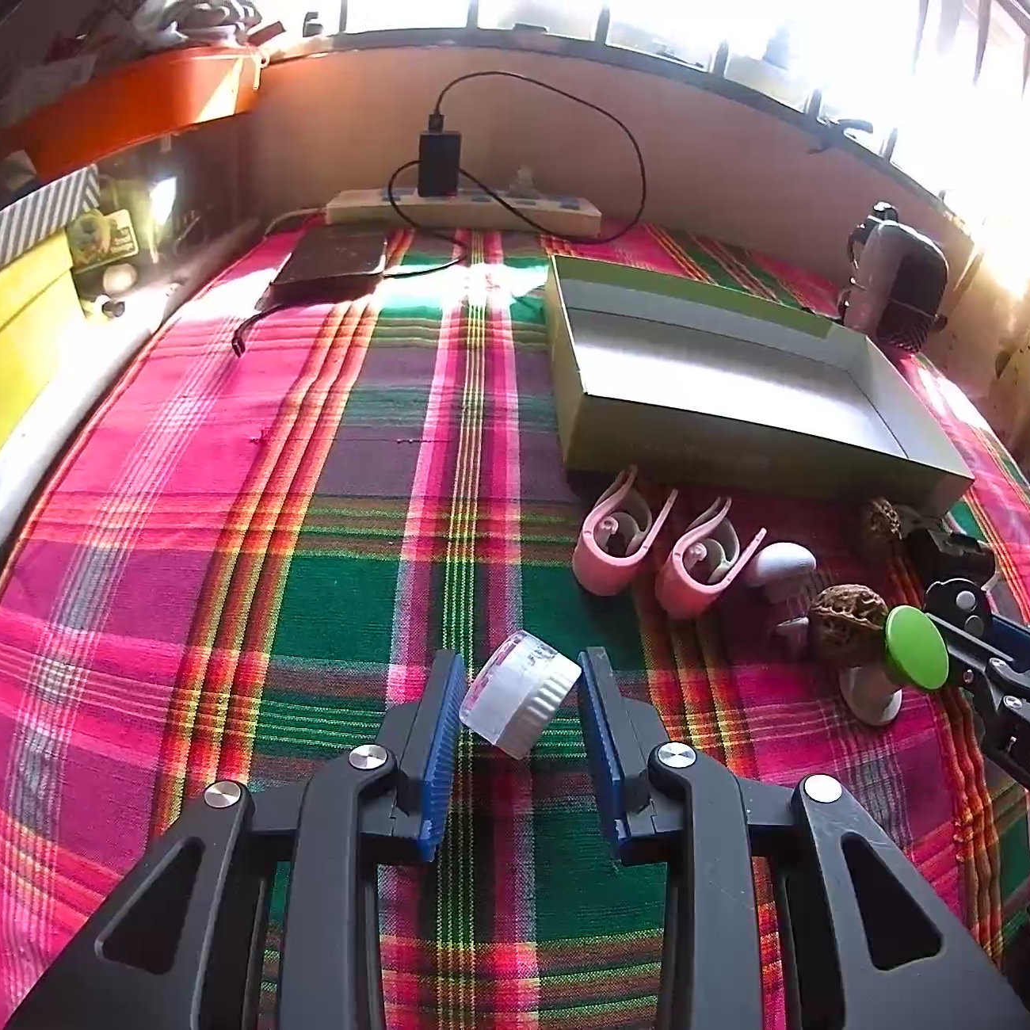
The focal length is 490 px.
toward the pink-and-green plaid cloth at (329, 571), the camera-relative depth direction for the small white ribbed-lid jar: farther
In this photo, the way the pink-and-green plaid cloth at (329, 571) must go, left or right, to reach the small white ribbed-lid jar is right.
